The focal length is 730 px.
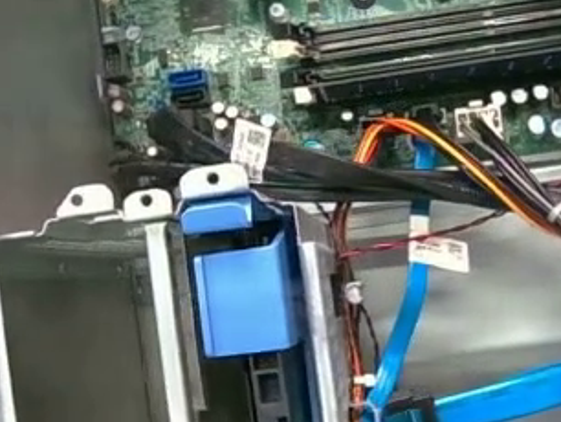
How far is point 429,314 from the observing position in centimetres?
33.2

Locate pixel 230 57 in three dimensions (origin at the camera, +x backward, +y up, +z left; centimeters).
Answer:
(-33.8, 6.8, 2.2)

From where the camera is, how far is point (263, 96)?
334mm

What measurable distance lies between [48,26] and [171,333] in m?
0.15

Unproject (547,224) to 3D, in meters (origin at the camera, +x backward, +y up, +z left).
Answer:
(-0.256, -0.005, -0.096)

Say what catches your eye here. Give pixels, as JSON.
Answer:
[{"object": "blue flat data cable", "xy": [497, 395]}]

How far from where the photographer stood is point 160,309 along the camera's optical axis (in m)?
0.19

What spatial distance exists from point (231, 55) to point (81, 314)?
0.438ft

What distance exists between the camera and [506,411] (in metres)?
0.20

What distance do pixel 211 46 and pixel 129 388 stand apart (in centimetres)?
15.7

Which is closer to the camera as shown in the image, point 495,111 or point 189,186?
point 189,186

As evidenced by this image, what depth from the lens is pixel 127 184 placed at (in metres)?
0.33

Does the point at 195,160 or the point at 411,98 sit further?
the point at 411,98

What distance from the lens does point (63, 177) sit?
0.902ft

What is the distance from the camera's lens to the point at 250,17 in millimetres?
338

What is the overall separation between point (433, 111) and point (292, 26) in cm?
7.0

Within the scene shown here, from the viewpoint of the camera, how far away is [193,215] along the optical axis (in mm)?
183

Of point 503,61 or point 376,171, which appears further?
point 503,61
